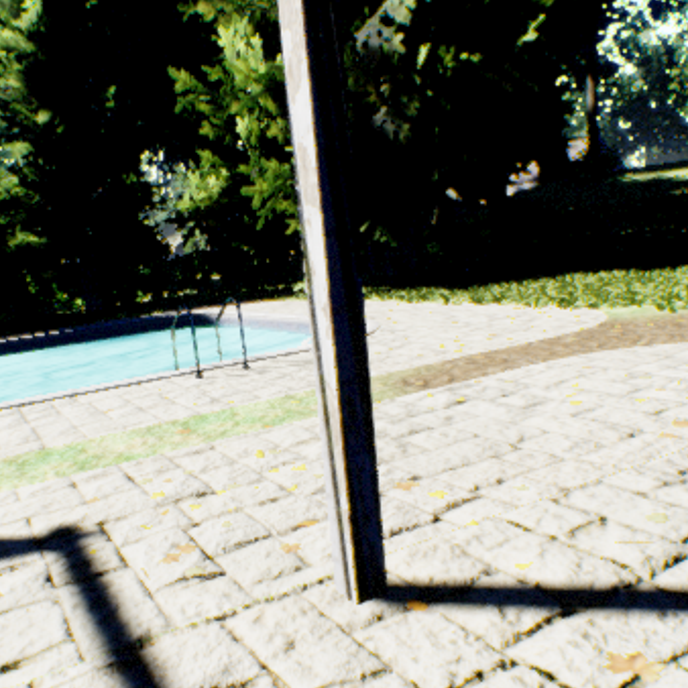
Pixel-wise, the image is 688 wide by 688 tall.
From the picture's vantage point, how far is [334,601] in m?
2.73

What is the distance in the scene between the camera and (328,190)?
8.12ft

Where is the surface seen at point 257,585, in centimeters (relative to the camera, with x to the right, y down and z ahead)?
(-40, 110, 288)

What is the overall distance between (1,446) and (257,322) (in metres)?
10.8

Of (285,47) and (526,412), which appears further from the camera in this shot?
(526,412)

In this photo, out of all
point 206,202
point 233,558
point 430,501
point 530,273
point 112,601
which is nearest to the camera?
point 112,601

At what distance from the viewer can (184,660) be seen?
7.67ft

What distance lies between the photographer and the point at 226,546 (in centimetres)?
329

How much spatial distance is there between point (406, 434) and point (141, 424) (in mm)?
2597

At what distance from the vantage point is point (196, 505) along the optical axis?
3858 mm

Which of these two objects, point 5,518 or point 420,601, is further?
point 5,518

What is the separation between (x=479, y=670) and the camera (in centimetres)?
226

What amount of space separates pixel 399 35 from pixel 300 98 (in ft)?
53.1

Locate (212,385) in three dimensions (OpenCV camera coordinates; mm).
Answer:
(-1603, 514, 7649)

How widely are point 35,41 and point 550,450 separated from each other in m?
25.5

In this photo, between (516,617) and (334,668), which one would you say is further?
(516,617)

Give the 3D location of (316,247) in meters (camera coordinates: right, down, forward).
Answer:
(-0.12, -0.36, 2.52)

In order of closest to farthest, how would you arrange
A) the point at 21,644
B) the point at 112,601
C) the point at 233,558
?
the point at 21,644, the point at 112,601, the point at 233,558

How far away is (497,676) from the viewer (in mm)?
2223

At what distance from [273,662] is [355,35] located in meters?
18.8

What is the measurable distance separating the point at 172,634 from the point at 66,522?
1577 mm

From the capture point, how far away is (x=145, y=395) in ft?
24.2

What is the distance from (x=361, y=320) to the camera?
2.60 meters
